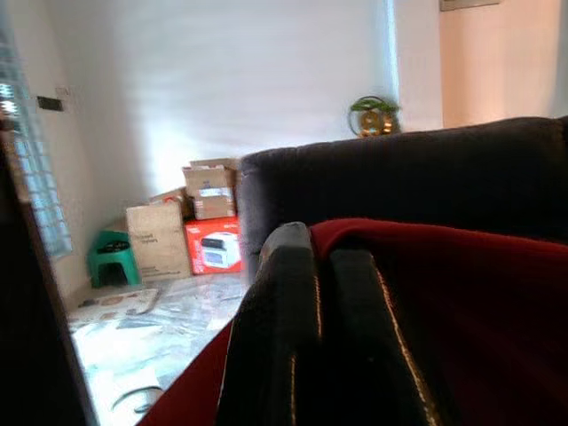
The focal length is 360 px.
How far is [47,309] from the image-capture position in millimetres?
869

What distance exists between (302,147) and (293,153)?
0.03 meters

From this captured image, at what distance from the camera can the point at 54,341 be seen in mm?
886

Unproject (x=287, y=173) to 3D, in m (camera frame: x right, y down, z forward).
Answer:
(-0.002, -0.081, 0.741)

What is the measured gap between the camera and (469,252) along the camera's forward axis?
3.00 inches

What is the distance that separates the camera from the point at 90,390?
3.127ft

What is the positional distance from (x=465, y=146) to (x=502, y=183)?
0.11m

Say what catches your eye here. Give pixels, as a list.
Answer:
- green stool [112, 258]
- red pillow [461, 292]

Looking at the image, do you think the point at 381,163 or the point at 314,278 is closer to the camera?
the point at 314,278

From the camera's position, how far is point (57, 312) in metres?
0.88

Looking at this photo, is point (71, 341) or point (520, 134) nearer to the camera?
point (520, 134)

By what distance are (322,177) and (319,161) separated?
0.110ft

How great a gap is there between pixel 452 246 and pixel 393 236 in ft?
0.04

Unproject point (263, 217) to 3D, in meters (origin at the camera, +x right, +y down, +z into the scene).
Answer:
(-0.052, 0.010, 0.754)

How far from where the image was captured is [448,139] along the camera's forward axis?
762 mm

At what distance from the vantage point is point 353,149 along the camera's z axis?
75.0 centimetres

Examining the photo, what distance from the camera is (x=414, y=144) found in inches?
29.81

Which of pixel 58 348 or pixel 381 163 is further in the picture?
pixel 58 348
